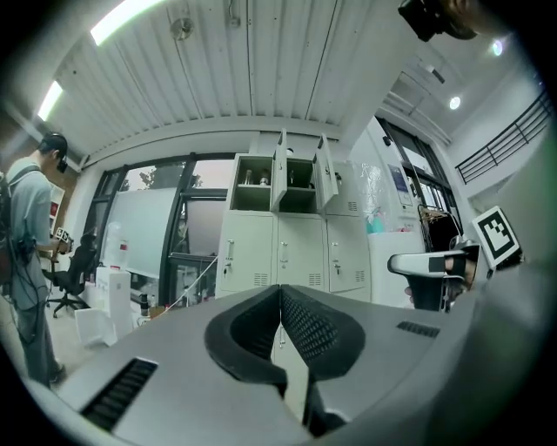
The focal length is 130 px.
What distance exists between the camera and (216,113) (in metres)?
1.52

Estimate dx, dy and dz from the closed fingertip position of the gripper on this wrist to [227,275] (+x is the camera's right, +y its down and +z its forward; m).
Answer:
(-0.293, 0.252, 0.561)

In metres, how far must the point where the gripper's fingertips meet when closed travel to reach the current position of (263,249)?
0.64

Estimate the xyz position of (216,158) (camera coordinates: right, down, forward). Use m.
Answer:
(-1.031, -1.027, 1.925)

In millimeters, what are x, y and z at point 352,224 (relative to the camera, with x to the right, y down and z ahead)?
(503, 25, 831)

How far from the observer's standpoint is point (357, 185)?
1.01 metres

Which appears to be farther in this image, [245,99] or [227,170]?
[227,170]

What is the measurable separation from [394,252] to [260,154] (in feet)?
4.01

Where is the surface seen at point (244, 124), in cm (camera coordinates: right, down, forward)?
(-50.1, -138.0, 160.5)

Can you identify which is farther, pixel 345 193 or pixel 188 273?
pixel 188 273

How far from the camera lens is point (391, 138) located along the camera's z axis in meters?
2.23

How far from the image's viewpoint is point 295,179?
1189 mm

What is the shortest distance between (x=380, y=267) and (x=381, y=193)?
703 millimetres

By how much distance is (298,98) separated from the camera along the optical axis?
135.9cm

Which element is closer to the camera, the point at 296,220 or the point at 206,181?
the point at 296,220

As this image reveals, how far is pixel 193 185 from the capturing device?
177.9cm

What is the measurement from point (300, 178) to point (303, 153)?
0.70 meters

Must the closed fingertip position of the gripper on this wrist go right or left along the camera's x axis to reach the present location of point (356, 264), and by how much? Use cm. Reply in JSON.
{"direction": "right", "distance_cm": 48.8}

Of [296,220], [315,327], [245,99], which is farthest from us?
[245,99]

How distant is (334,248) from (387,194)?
865 mm

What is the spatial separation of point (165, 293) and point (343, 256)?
2056mm

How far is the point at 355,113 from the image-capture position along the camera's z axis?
4.173ft

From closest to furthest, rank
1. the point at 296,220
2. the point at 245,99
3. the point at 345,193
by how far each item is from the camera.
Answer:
the point at 296,220 → the point at 345,193 → the point at 245,99

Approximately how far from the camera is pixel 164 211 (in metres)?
1.61

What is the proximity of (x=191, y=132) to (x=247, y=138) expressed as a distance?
906 mm

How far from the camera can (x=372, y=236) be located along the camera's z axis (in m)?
0.79

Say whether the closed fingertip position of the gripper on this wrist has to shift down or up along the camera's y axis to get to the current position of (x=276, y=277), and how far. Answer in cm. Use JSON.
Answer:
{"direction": "down", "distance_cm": 26.1}
